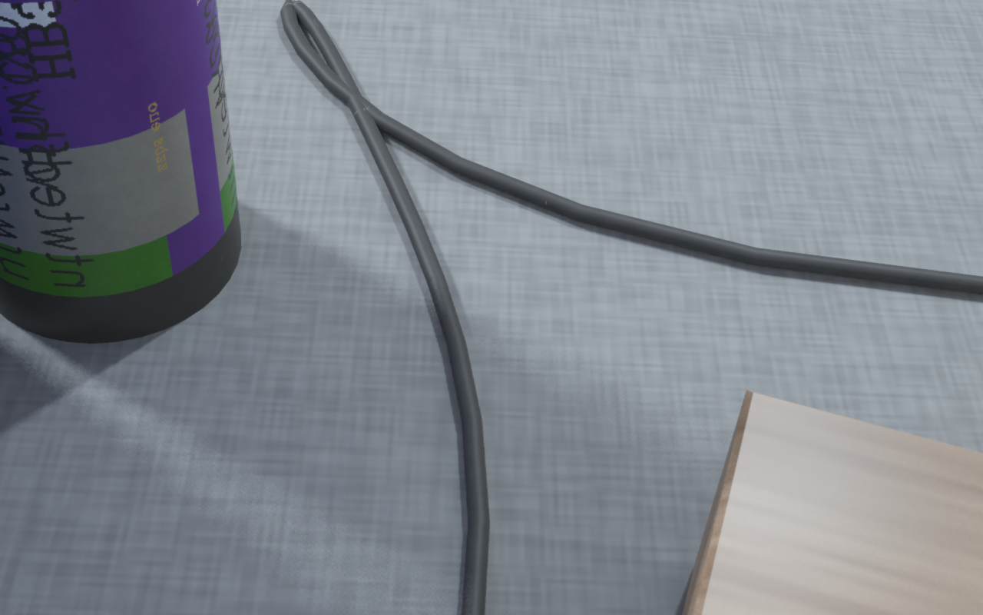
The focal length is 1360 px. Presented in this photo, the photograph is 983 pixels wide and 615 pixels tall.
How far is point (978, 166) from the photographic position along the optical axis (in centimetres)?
36.0

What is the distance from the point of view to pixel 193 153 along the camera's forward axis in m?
0.280

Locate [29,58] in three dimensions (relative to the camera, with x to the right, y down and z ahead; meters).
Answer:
(-0.083, -0.045, 0.245)

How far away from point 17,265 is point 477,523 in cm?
11.1

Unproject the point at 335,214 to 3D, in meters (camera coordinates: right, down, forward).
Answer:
(-0.038, -0.023, 0.334)

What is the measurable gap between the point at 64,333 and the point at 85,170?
0.160ft

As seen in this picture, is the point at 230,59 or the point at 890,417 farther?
the point at 230,59

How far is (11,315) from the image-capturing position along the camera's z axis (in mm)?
301

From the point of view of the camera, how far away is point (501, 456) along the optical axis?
28.6cm

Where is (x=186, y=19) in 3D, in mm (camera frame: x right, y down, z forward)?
(-58, -55, 259)

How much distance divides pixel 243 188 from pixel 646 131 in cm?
10.7

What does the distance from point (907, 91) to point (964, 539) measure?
0.661 feet

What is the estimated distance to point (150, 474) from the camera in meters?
0.277

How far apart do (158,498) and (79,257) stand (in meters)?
0.053

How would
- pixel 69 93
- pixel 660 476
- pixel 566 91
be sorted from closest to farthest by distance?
pixel 69 93 < pixel 660 476 < pixel 566 91

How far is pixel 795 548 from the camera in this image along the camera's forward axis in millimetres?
208

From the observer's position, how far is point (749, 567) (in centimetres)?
20.5

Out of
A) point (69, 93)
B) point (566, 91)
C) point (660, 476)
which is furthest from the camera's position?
point (566, 91)

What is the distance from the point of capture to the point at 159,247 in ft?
0.944

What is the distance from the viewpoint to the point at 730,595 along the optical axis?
20.1cm

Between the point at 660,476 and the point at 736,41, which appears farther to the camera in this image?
the point at 736,41

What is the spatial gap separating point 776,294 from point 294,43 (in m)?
0.150

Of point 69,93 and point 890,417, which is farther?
point 890,417
